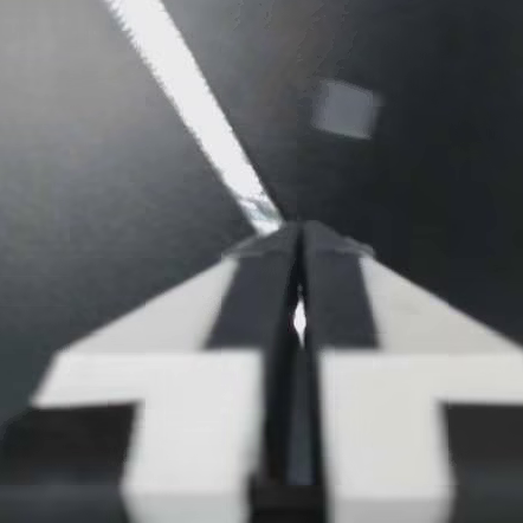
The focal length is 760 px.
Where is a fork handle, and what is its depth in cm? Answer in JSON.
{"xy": [185, 73], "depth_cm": 28.6}
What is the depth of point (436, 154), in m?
0.288
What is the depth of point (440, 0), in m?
0.282
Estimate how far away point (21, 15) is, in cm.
28.6
